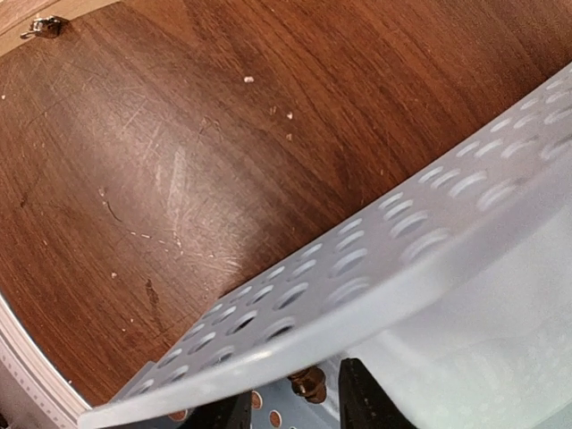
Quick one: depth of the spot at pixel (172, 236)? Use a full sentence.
The camera's distance to the spot at pixel (172, 236) comes out to 128 mm.
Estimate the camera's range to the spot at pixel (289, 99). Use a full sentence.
The range from the camera to the spot at pixel (289, 99) is 107 mm.
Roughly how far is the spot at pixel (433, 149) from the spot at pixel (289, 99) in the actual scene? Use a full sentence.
Measured point to point, the spot at pixel (433, 149) and the spot at pixel (289, 99) are 57 mm apart.
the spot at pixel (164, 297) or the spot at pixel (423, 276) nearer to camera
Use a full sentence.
The spot at pixel (164, 297) and the spot at pixel (423, 276) differ in depth, and the closer of them is the spot at pixel (423, 276).
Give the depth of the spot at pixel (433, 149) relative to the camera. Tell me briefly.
The depth of the spot at pixel (433, 149) is 102 mm.
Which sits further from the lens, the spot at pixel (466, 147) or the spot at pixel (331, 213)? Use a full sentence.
Between the spot at pixel (331, 213) and the spot at pixel (466, 147), the object deeper in the scene is the spot at pixel (331, 213).
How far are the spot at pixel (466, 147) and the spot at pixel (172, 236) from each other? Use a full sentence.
The spot at pixel (172, 236) lies at a distance from the spot at pixel (466, 147) of about 123 mm.
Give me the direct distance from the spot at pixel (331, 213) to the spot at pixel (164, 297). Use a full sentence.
In the real scene, the spot at pixel (331, 213) and the spot at pixel (164, 297) are separated by 91 mm, point to point.
